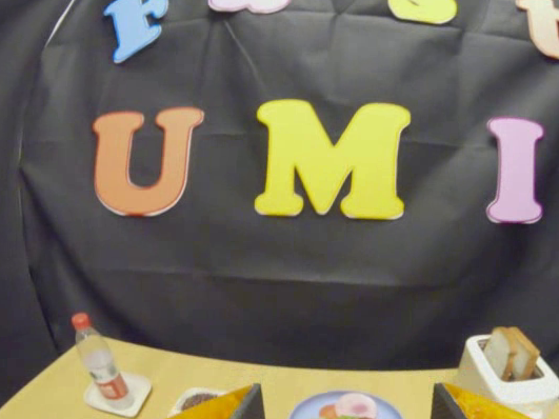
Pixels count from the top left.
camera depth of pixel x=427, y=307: 74.5 cm
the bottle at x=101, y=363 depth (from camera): 47.9 cm
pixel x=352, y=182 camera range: 77.4 cm
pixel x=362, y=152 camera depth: 76.6 cm
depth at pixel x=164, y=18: 82.8 cm
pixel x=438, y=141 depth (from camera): 73.4 cm
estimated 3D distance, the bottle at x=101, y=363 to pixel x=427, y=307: 74.5 cm
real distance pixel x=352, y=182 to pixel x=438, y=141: 24.1 cm
